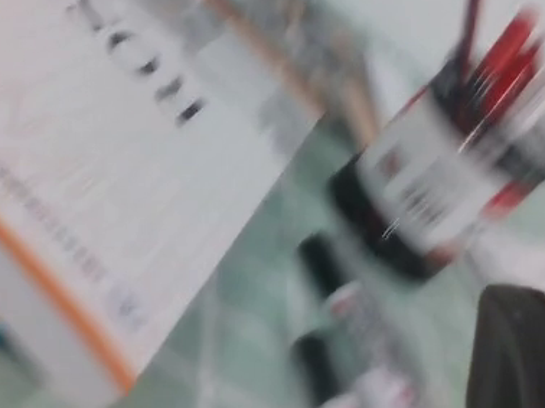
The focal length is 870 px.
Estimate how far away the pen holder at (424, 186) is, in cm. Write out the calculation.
True size ≈ 9.4 cm
Edge pixels: (372, 251), (499, 125)
Apparent size = √((499 - 372)² + (251 - 125)²) = 179 px
Depth = focal length · true size / apparent size = 870 · 9.4 / 179 = 45.7 cm
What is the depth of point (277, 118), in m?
0.430
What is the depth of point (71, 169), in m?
0.282
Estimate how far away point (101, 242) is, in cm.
26.7
